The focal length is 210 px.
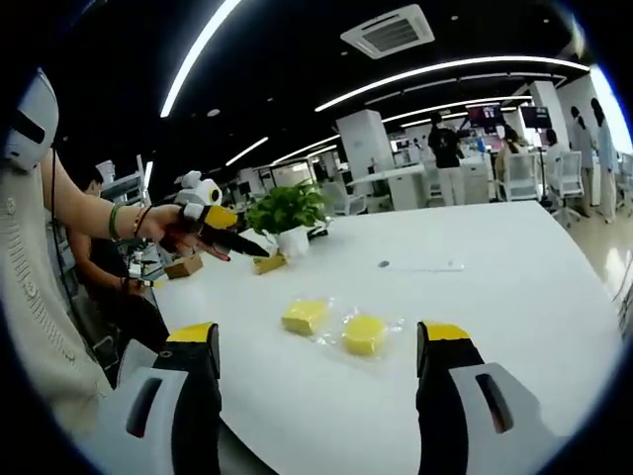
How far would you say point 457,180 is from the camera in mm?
2254

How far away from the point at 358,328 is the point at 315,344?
0.348ft

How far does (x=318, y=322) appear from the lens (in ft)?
1.488

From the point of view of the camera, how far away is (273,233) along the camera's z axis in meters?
0.908

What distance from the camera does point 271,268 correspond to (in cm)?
86.7

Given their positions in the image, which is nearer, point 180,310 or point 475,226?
point 475,226

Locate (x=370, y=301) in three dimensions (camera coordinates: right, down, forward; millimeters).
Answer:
(129, 167, 483)

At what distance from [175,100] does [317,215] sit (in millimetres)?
2441

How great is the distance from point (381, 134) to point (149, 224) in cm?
607.7

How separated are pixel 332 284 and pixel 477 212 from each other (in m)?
0.740

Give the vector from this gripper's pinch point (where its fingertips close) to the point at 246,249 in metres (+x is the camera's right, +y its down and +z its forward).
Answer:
(-0.133, -0.027, 0.214)

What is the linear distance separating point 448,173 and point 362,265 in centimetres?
243.1

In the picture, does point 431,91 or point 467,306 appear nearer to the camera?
point 467,306

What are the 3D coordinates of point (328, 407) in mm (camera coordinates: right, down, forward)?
(17, 272, 243)

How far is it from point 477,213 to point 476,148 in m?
4.832

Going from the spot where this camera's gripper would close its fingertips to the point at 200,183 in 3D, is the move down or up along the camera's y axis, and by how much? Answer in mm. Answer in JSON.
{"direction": "up", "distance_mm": 144}

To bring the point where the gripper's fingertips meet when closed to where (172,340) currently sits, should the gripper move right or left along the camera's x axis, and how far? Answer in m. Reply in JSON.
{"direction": "left", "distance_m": 0.084}

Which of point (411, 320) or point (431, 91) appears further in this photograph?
point (431, 91)

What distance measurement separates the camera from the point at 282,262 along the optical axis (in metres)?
0.880

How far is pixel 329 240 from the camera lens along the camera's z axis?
3.317 ft

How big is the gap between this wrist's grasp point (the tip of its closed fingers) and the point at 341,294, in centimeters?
44.6

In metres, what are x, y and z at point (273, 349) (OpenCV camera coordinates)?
(-0.100, 0.262, 0.410)

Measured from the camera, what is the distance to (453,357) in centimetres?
6.1

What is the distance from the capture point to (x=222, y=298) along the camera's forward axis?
28.79 inches

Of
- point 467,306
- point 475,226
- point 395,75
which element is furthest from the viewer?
point 395,75

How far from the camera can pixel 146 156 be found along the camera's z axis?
9.608ft

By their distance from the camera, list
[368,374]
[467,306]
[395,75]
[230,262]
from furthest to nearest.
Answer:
[395,75], [230,262], [467,306], [368,374]
